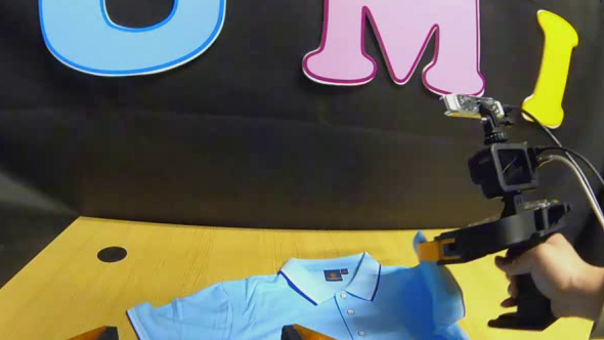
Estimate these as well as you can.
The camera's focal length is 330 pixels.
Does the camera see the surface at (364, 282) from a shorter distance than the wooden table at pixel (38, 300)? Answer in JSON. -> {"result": false}
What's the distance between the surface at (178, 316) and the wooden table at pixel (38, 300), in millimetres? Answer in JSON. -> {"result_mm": 208}
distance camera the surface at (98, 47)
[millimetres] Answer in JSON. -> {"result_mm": 380}
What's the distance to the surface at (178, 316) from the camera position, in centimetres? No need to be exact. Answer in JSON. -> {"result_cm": 36}
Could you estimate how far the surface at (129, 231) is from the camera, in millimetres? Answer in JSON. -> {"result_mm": 546}
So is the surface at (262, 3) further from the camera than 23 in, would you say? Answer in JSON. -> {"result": false}
